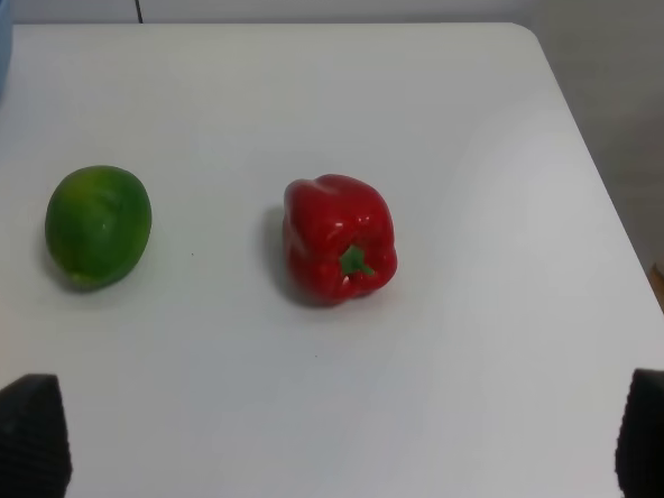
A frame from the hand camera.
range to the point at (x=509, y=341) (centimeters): 43.7
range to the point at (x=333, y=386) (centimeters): 41.2
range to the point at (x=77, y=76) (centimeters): 58.3
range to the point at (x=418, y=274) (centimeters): 47.1
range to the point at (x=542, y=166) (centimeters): 54.5
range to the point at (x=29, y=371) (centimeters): 40.5
